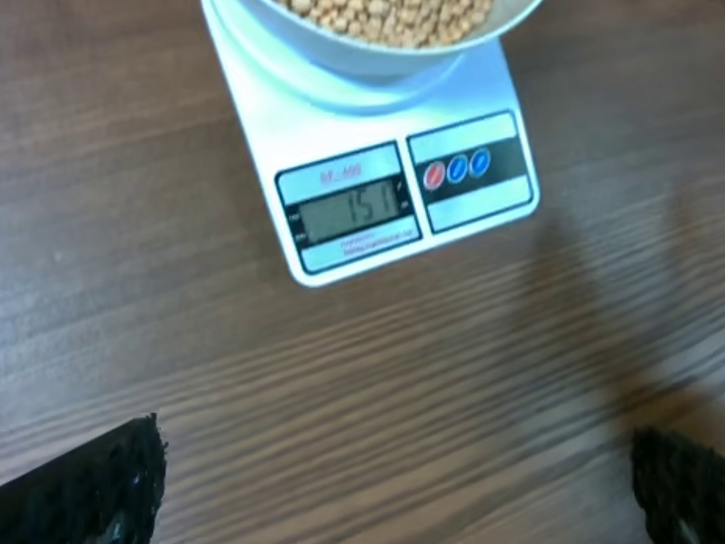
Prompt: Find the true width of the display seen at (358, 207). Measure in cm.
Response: 2.0 cm

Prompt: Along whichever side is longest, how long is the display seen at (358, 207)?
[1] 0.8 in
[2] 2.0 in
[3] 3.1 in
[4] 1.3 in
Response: [2] 2.0 in

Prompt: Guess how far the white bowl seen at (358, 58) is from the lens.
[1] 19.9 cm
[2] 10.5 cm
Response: [1] 19.9 cm

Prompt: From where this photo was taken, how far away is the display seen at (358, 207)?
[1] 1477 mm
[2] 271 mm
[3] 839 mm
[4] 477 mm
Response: [2] 271 mm

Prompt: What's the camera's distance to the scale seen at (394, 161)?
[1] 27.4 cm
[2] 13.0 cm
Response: [1] 27.4 cm

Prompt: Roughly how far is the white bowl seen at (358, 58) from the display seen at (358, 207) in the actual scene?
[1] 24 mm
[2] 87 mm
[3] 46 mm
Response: [2] 87 mm

